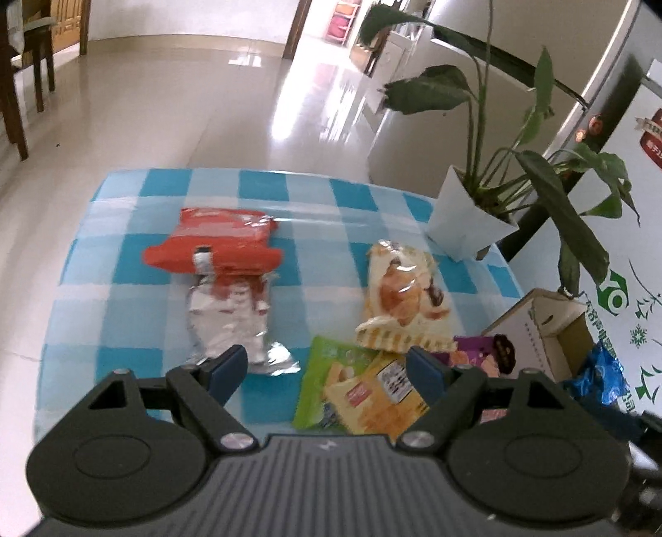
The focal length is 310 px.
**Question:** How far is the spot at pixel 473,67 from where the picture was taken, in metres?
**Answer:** About 0.48 metres

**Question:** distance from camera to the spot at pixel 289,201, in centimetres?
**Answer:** About 33 centimetres

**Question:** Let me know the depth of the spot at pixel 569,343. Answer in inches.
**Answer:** About 13 inches

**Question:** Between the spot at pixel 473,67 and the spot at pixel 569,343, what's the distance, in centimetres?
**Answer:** About 56 centimetres

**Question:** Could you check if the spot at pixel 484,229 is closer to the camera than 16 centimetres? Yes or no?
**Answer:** No

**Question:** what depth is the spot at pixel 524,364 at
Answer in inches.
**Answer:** About 9 inches

